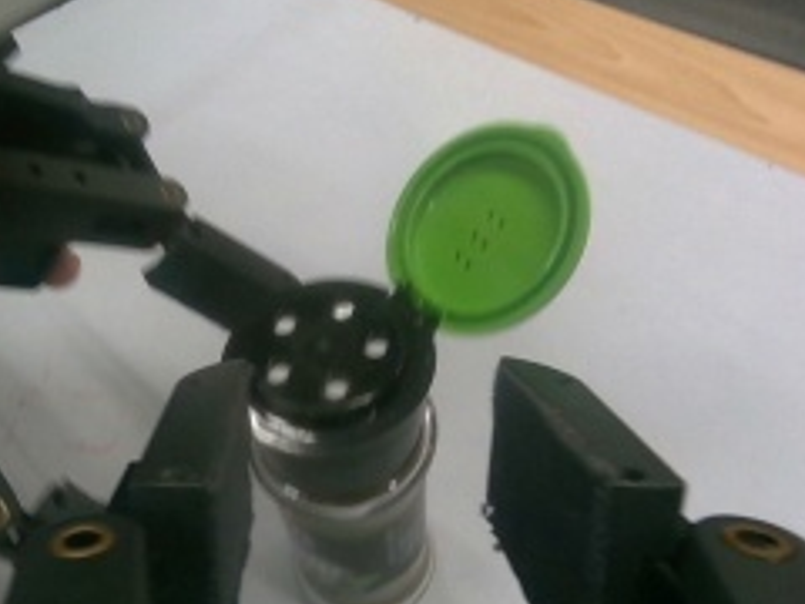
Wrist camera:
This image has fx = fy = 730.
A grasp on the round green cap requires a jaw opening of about 3.8 centimetres.
